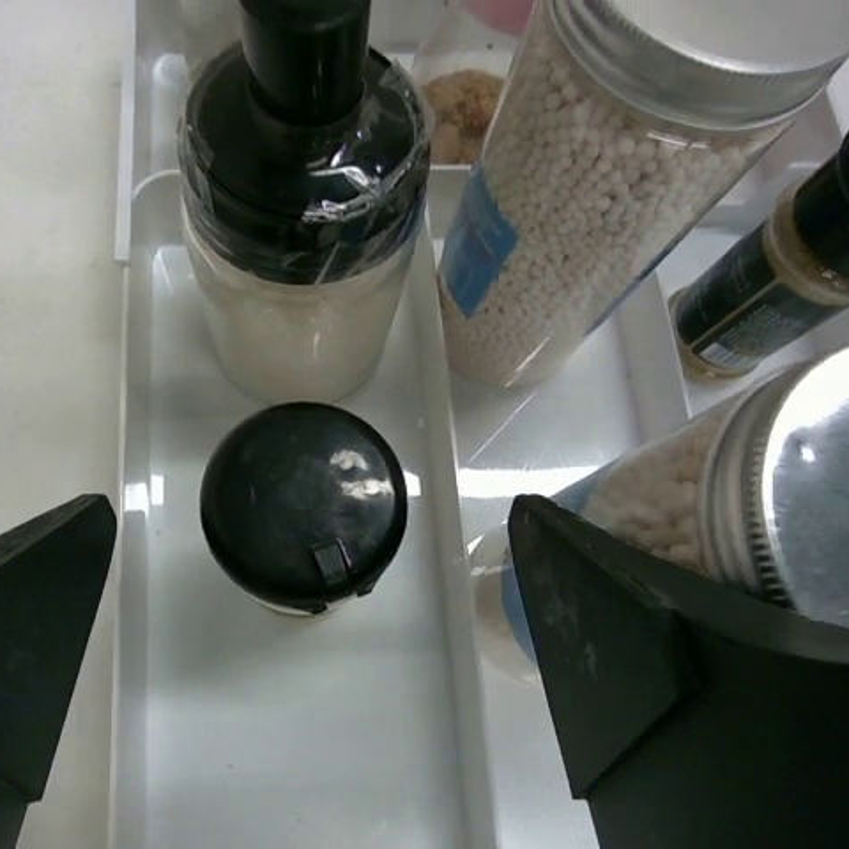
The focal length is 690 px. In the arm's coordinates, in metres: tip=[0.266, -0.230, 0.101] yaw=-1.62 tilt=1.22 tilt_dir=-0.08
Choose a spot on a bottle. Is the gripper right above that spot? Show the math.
Bottle: at (828, 252)
Going straight down, the gripper lands at: (308, 511)
Error right in the picture ~ 0.140 m
Error up in the picture ~ 0.073 m
Picture right, in the arm's axes = (cos(yaw), sin(yaw)) = (cos(-1.62), sin(-1.62)) = (-0.049, -0.999)
Picture up, in the arm's axes = (-sin(yaw), cos(yaw)) = (0.999, -0.049)
Move = error right * picture right + error up * picture up = 0.140 * (-0.049, -0.999) + 0.073 * (0.999, -0.049) = (0.066, -0.143) m
New position = tip + move = (0.266, -0.230) + (0.066, -0.143) = (0.332, -0.373) m
Distance to move = sqrt(0.066**2 + (-0.143)**2) = 0.157 m
Lined up (within 0.02 m)? 0.157 >= 0.02, so no
